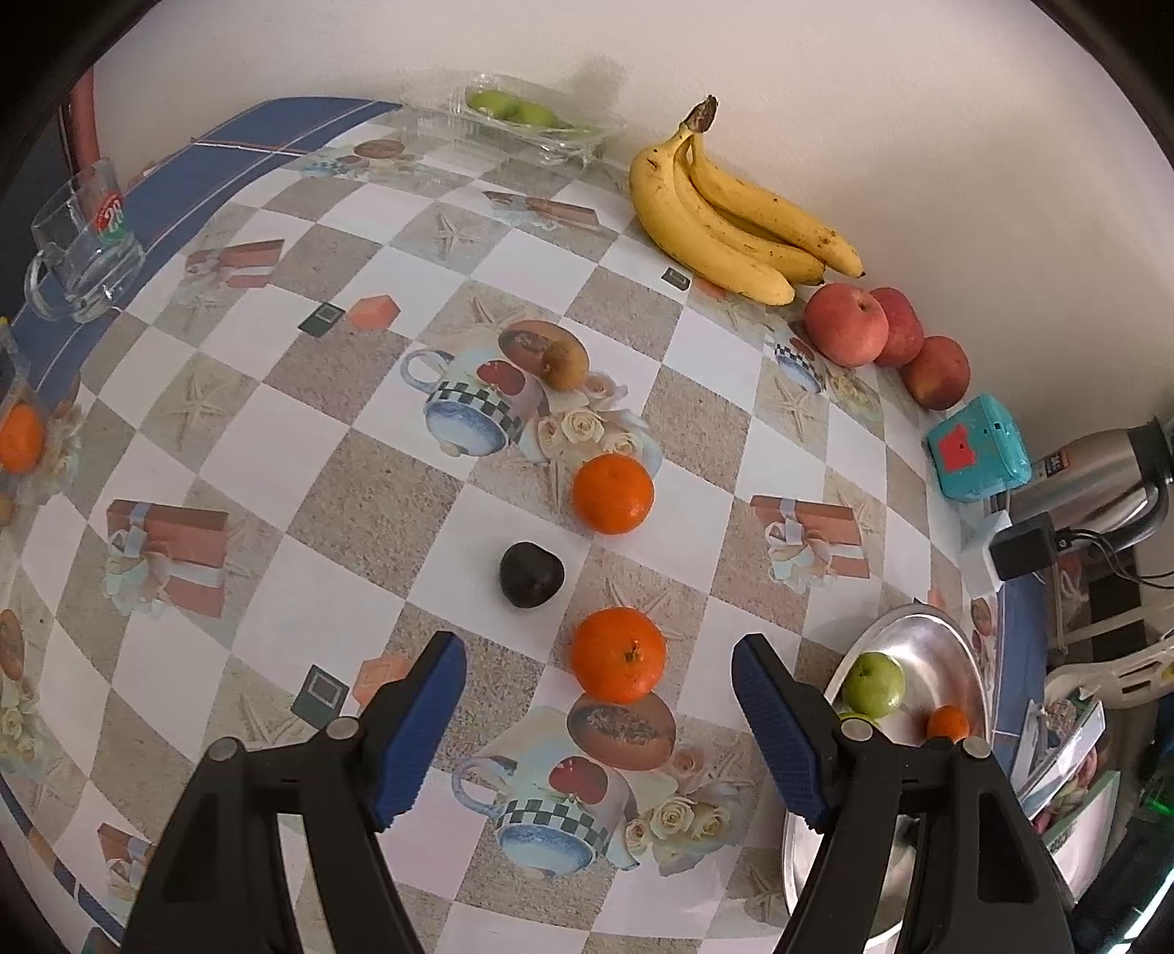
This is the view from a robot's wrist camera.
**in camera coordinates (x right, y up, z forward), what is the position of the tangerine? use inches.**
(0.3, -2.1, 6.6)

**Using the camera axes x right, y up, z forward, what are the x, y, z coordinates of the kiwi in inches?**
(-0.6, 3.0, 8.6)

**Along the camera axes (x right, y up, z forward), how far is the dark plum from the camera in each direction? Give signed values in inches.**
(-1.0, -0.9, 7.2)

